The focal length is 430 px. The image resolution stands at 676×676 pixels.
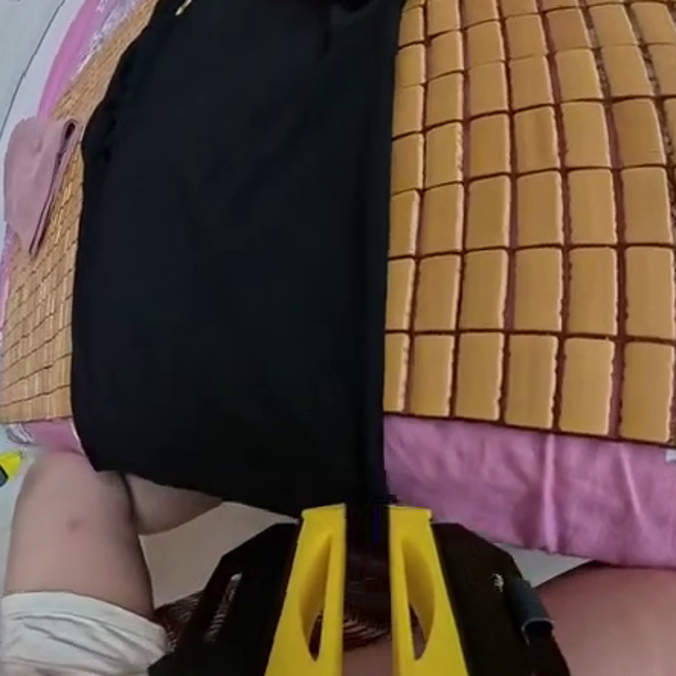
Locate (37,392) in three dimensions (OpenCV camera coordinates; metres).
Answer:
(-0.481, 0.047, 0.603)

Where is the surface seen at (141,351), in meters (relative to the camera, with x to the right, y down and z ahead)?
(-0.158, 0.002, 0.335)

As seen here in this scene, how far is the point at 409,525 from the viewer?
0.096 m

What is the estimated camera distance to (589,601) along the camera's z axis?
0.466 ft

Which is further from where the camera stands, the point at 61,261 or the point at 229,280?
the point at 61,261

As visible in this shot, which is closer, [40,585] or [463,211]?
[463,211]

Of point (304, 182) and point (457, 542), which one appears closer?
point (457, 542)

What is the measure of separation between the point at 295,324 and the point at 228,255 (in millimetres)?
79

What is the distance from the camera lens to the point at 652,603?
0.125 metres

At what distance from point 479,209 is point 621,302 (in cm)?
7.8

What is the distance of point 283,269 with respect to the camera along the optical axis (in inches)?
9.96

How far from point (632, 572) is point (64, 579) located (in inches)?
19.86

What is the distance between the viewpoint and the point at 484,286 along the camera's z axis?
18.7cm

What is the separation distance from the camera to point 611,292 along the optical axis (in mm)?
154

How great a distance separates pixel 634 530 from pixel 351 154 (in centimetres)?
23.5

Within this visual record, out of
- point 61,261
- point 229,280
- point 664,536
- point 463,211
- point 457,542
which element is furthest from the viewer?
point 61,261

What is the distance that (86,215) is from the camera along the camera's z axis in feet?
1.479

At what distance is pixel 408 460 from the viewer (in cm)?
20.0

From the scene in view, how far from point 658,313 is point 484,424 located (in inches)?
3.35

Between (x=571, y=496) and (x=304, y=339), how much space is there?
0.506ft

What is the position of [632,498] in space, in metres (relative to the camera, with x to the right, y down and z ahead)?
(0.120, 0.055, 0.139)

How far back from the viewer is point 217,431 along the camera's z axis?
0.941 ft

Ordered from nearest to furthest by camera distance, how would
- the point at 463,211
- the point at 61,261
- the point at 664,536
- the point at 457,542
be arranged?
the point at 457,542 → the point at 664,536 → the point at 463,211 → the point at 61,261
